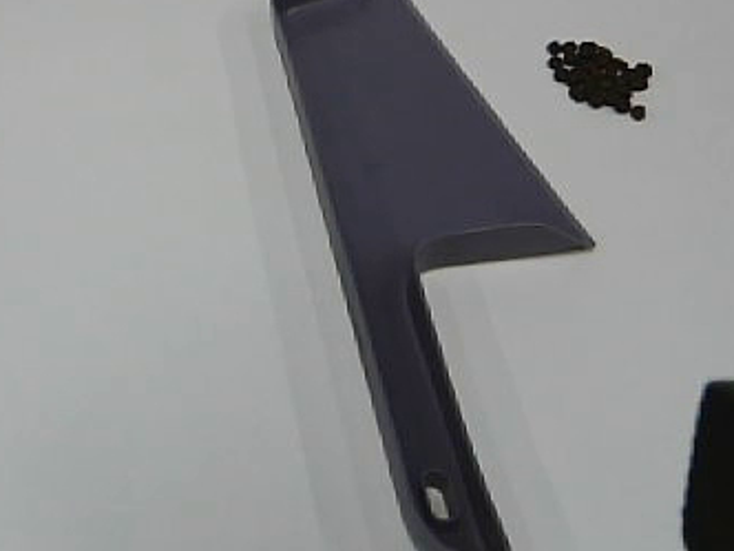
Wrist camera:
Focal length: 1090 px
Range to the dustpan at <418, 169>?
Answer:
49.8 centimeters
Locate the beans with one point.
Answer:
<604, 76>
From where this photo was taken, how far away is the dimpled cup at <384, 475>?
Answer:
I don't see a dimpled cup.
